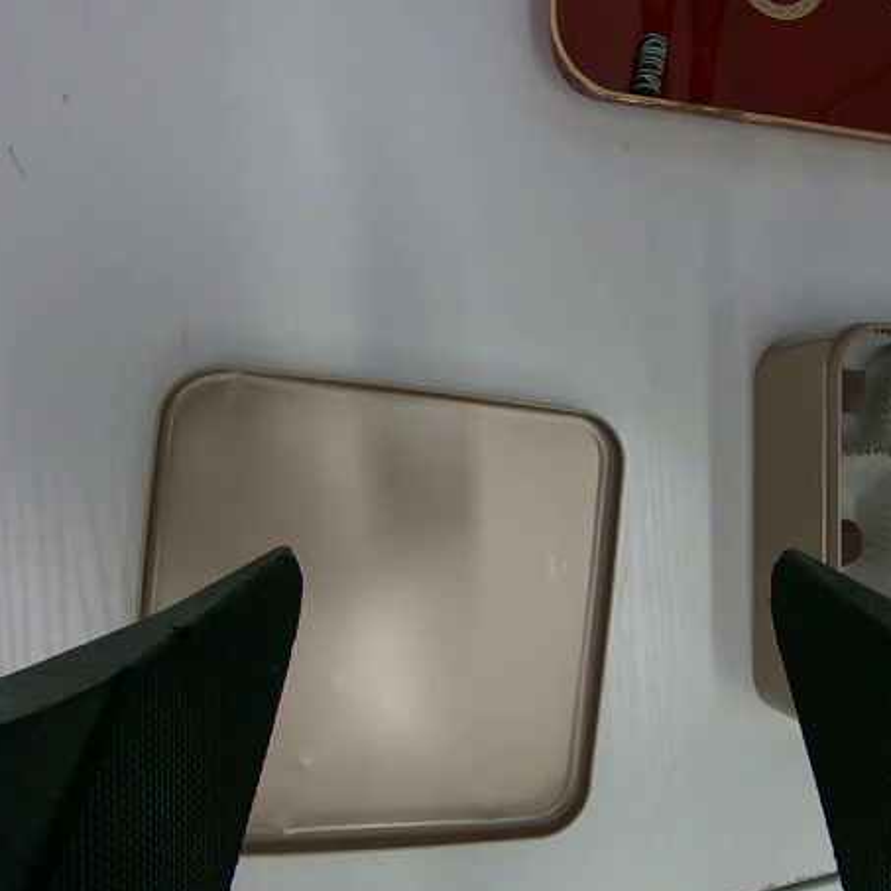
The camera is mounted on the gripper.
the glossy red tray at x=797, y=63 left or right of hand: right
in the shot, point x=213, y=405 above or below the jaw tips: above
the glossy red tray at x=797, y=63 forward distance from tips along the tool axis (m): 0.304
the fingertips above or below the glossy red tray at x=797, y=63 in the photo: below
